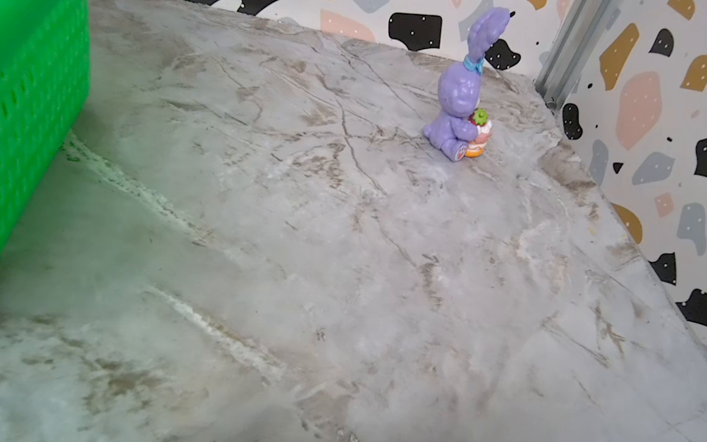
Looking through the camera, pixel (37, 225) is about 198 millimeters away.
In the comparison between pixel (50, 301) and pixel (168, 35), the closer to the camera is pixel (50, 301).
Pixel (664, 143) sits 338 millimeters from the camera.
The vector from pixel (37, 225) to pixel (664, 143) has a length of 434 millimeters.
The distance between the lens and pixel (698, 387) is 198 millimeters.
